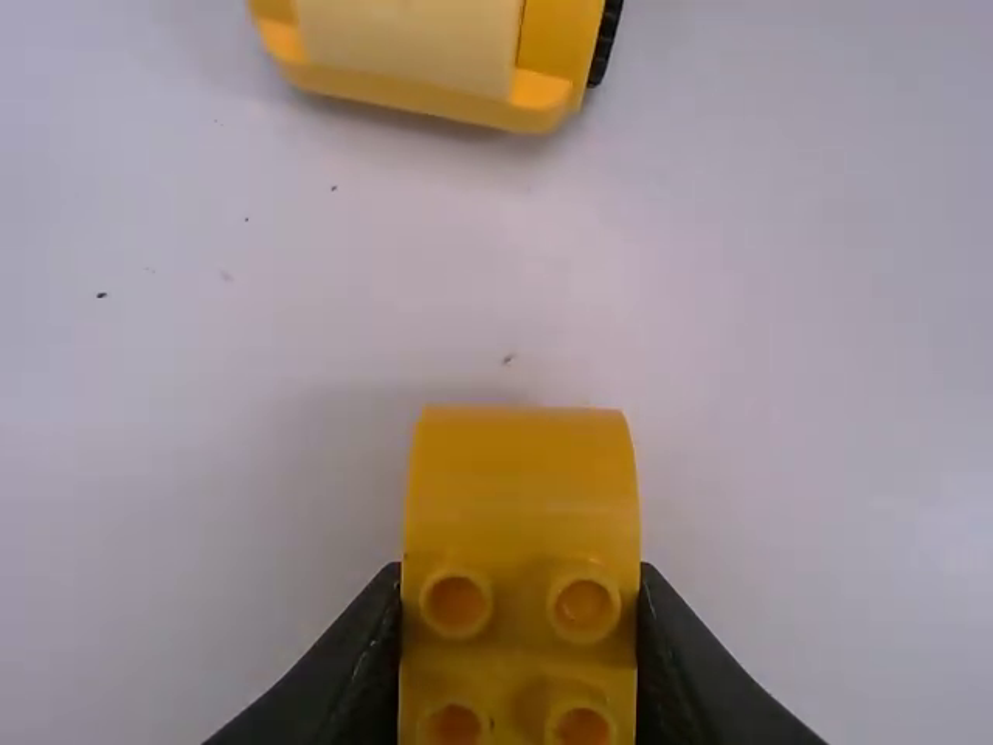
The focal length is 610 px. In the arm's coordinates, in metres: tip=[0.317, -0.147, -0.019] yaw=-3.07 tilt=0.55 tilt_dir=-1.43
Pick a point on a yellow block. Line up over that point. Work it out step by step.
Yellow block: at (520, 500)
Where the gripper would land: (512, 598)
Error right in the image ≈ 0.001 m
Error up in the image ≈ 0.017 m
Image right, in the arm's axes = (cos(yaw), sin(yaw)) = (cos(-3.07), sin(-3.07)) = (-0.997, -0.072)
Image up, in the arm's axes = (-sin(yaw), cos(yaw)) = (0.072, -0.997)
Move = error right × image right + error up × image up = 0.001 × (-0.997, -0.072) + 0.017 × (0.072, -0.997) = (0.000, -0.017) m
Target = tip + move = (0.317, -0.147) + (0.000, -0.017) = (0.317, -0.164) m
Distance to move = √(0.000² + (-0.017)²) = 0.017 m
Lined up before the move (within 0.02 m)? 0.017 < 0.02, so yes
